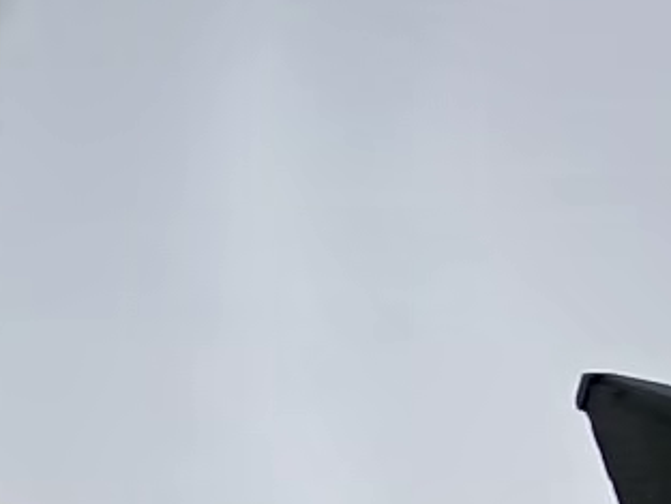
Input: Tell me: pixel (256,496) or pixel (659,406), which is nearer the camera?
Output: pixel (659,406)
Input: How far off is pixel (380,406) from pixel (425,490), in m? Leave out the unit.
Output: 0.025
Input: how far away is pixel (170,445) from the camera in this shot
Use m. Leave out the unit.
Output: 0.148
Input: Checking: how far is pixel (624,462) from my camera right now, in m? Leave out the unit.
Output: 0.091
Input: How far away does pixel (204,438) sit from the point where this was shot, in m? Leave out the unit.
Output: 0.151
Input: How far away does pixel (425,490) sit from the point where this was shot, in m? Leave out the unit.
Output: 0.161
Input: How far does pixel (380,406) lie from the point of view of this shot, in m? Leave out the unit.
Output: 0.174
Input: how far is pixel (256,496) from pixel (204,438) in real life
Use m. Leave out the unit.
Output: 0.019
